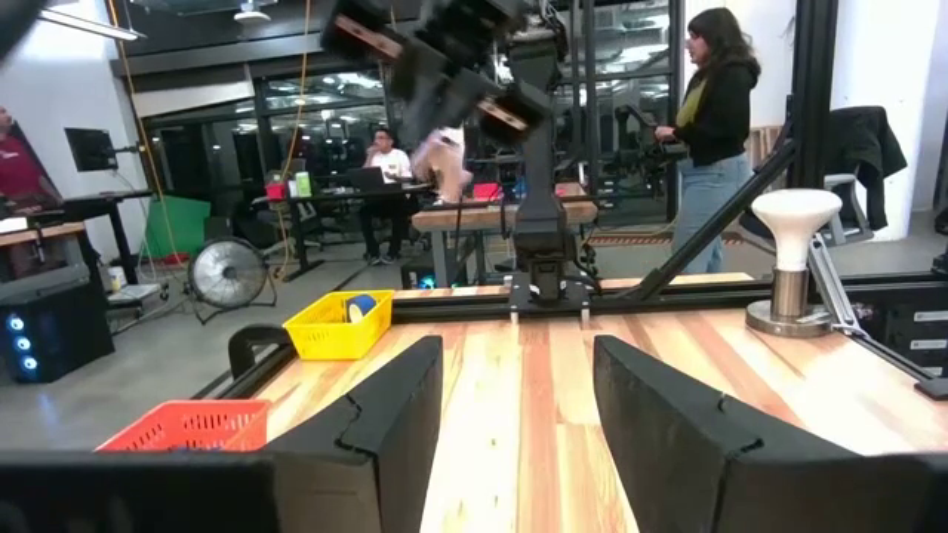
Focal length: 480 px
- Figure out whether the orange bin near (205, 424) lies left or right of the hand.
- Left
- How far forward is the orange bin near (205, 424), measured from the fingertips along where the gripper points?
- 26.8 cm
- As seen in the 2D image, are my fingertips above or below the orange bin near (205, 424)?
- Above
